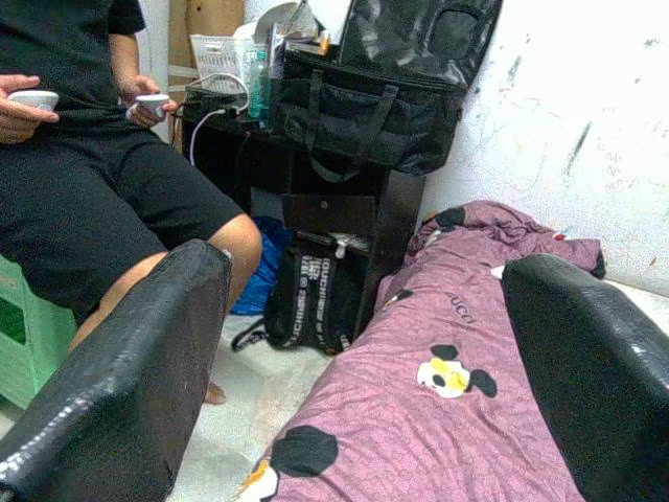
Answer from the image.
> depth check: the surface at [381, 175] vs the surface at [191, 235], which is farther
the surface at [381, 175]
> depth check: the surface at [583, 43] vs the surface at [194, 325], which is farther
the surface at [583, 43]
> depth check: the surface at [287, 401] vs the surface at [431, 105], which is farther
the surface at [287, 401]
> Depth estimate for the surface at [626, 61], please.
106.9cm
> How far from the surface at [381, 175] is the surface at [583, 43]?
63.6cm
